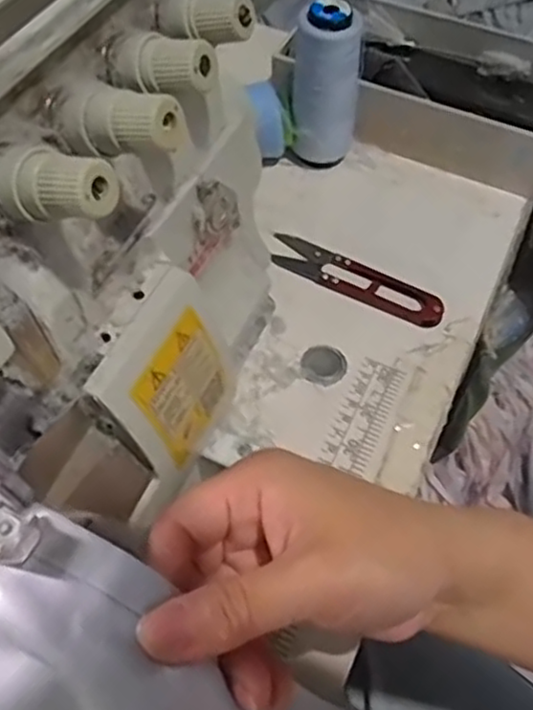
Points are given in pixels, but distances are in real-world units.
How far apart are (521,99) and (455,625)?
381 mm

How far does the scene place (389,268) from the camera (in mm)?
439

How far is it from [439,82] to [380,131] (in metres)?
0.068

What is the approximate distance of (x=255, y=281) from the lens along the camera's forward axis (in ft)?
1.329

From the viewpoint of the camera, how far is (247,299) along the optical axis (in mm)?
403

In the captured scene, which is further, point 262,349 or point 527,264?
point 527,264

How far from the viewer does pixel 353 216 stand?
1.551ft

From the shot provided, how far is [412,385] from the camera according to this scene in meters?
0.399

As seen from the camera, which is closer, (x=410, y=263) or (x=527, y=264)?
(x=410, y=263)

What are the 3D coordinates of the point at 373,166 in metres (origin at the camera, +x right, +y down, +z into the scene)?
(0.079, -0.139, 0.501)

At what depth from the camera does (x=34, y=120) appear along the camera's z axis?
0.223 m

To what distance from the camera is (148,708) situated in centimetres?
21.9

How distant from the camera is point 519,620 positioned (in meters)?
0.286

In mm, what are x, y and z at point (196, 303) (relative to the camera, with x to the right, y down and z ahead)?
(-30, -23, 310)

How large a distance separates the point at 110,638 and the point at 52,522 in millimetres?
43

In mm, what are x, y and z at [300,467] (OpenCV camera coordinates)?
(14, 42, 266)

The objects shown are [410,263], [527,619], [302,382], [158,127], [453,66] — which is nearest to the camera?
[158,127]

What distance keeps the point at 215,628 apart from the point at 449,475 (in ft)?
2.018

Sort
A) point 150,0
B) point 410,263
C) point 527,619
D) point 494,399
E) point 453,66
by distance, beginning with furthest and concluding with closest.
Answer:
1. point 494,399
2. point 453,66
3. point 410,263
4. point 527,619
5. point 150,0

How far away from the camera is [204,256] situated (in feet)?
1.146

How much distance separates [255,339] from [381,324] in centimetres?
7.8

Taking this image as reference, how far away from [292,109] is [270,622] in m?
0.350

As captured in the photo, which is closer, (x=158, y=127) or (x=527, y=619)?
(x=158, y=127)
